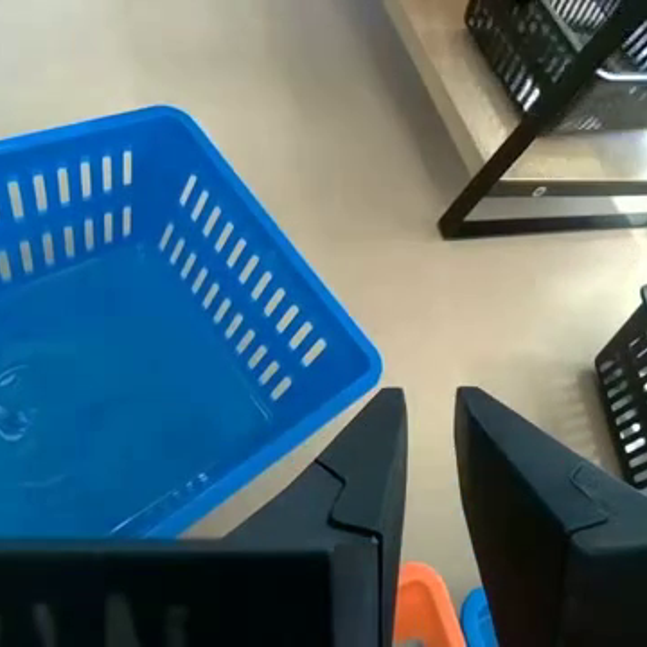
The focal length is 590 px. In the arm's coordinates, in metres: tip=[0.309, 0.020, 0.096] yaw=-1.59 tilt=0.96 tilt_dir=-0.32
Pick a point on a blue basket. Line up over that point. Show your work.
Blue basket: at (51, 342)
Going straight down, the gripper lands at: (296, 536)
Offset right in the picture ~ -0.088 m
Offset up in the picture ~ 0.054 m
Picture right, in the arm's axes = (cos(yaw), sin(yaw)) = (cos(-1.59), sin(-1.59)) = (-0.019, -1.000)
Picture up, in the arm's axes = (-sin(yaw), cos(yaw)) = (1.000, -0.019)
Move = offset right * picture right + offset up * picture up = -0.088 * (-0.019, -1.000) + 0.054 * (1.000, -0.019) = (0.056, 0.087) m
Target = tip + move = (0.309, 0.020) + (0.056, 0.087) = (0.365, 0.107) m
Distance to move = sqrt(0.056**2 + 0.087**2) = 0.103 m
Lined up already (within 0.02 m)? 0.103 >= 0.02, so no
